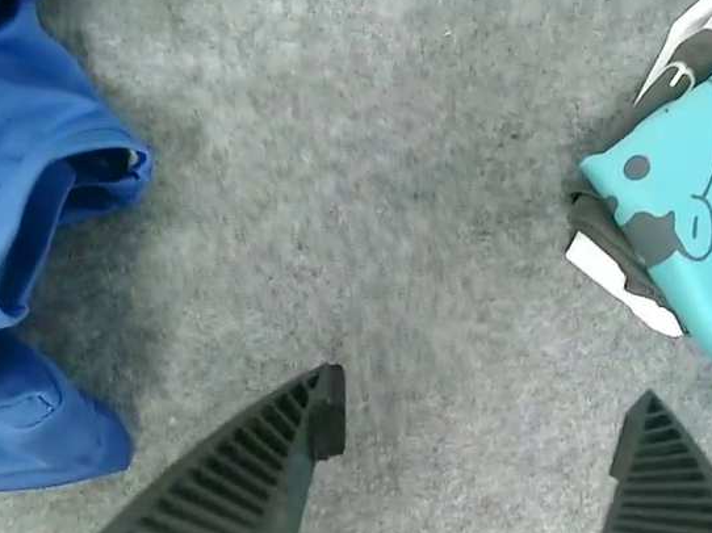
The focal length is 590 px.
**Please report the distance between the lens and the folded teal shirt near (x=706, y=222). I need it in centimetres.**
23.2cm

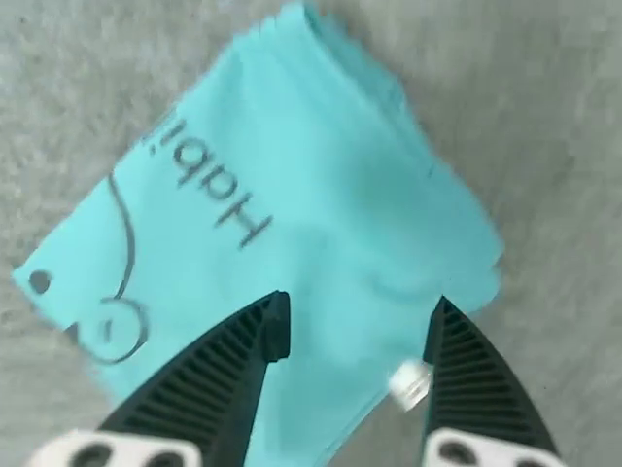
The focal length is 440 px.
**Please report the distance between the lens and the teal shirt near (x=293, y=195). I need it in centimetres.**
18.8cm

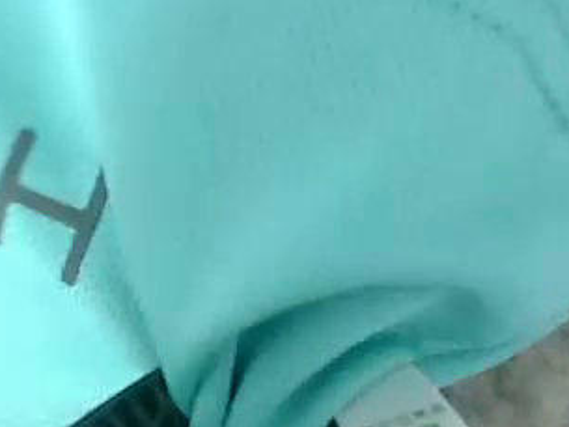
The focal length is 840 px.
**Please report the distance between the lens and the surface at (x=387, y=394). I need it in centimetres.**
11.8cm

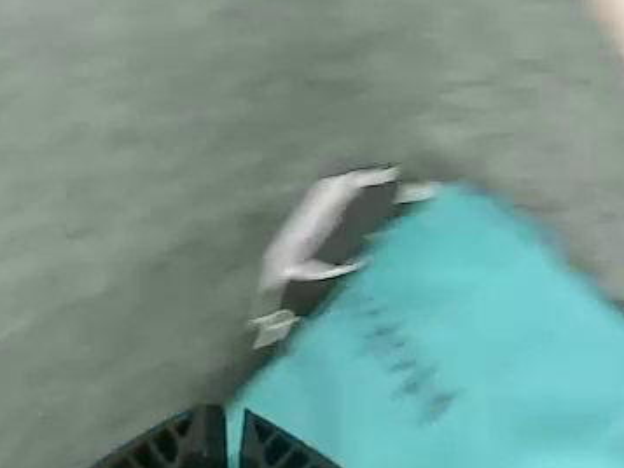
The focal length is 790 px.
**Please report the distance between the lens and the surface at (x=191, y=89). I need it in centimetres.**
34.7cm

